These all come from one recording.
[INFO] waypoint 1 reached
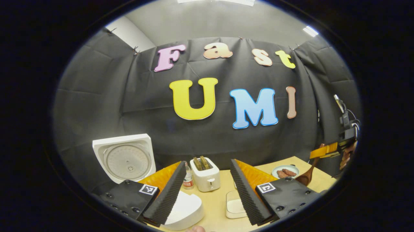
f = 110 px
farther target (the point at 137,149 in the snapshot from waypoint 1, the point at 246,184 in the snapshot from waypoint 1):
The point at 137,149 in the snapshot from waypoint 1.
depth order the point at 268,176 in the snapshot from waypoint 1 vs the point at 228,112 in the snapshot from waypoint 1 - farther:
The point at 228,112 in the snapshot from waypoint 1.
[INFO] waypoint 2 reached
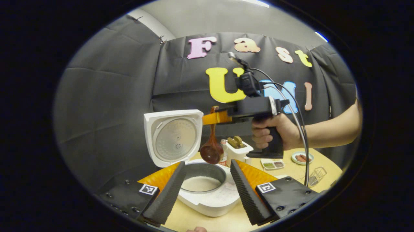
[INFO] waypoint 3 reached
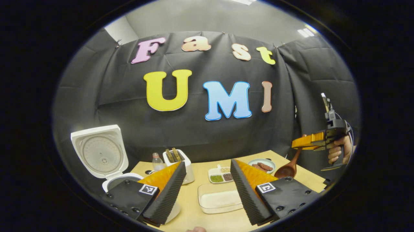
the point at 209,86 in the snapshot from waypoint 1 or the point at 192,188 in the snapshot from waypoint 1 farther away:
The point at 209,86 in the snapshot from waypoint 1.
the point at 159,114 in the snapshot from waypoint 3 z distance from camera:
672 millimetres.
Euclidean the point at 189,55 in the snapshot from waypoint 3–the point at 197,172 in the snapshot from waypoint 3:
1013 millimetres.
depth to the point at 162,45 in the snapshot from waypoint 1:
753 millimetres.
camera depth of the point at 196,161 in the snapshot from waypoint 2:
481 millimetres.
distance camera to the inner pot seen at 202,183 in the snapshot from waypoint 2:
412 millimetres.
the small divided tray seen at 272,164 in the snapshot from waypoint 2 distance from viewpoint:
554 millimetres.
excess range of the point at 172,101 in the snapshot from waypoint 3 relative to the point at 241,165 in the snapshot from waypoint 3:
566 millimetres.
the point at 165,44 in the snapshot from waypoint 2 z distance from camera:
808 millimetres.
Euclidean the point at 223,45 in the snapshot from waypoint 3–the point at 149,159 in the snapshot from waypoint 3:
1290 millimetres.
